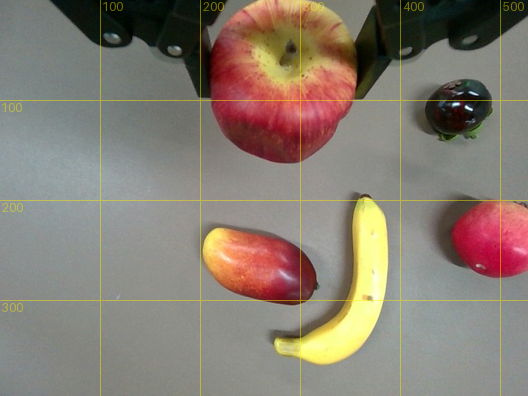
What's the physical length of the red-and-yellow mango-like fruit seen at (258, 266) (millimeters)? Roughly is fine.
about 116 millimetres
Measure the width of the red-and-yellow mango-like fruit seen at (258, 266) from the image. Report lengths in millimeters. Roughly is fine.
about 63 millimetres
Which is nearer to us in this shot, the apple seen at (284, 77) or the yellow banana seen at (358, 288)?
the apple
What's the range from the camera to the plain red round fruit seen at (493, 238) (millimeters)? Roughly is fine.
about 305 millimetres
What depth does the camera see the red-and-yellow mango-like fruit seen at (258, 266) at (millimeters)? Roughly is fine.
about 305 millimetres
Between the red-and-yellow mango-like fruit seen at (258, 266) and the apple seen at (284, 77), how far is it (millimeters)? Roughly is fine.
about 210 millimetres
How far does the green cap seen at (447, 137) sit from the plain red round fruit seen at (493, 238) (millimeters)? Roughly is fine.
about 127 millimetres
